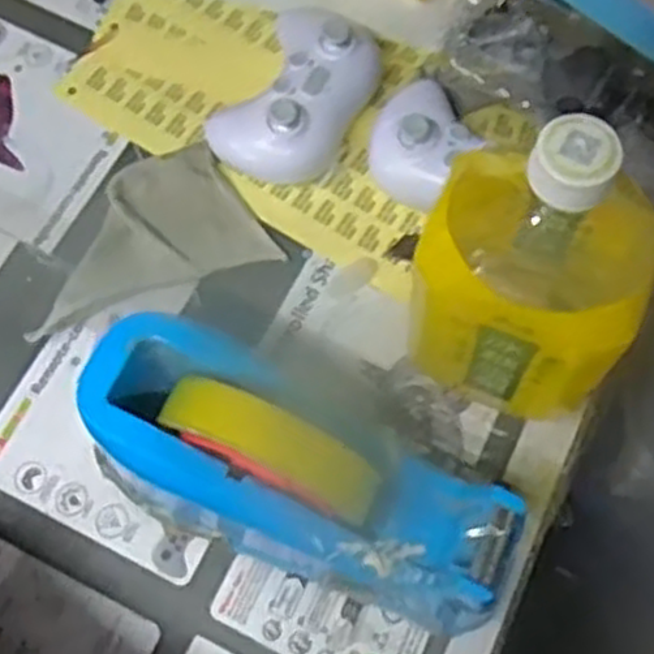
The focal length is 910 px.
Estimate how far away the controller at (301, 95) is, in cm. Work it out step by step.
Endpoints: (342, 17), (249, 177)
Real size ≈ 10.6 cm
Size in the image = sqrt((342 - 249)^2 + (177 - 17)^2) = 185 px
Depth = focal length * real size / size in the image = 910 * 10.6 / 185 = 52.1 cm
